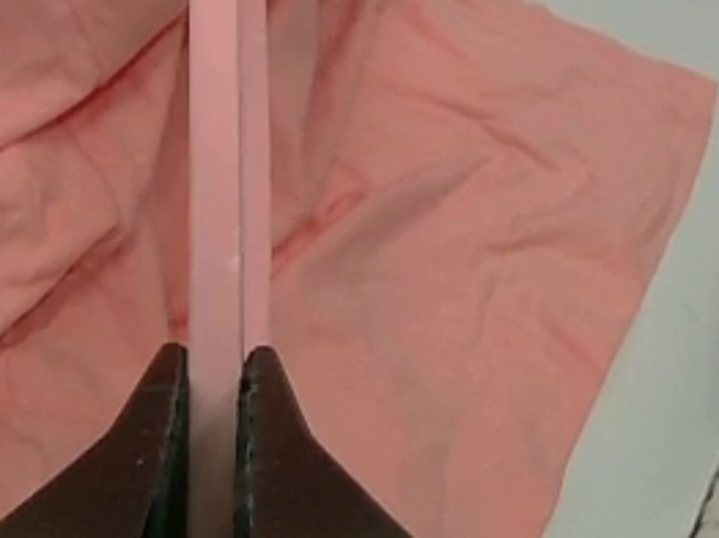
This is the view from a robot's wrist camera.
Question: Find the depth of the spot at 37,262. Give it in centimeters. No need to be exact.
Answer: 35

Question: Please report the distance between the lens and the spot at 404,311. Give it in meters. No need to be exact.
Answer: 0.42

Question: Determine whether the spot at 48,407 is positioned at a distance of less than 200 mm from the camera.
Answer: No

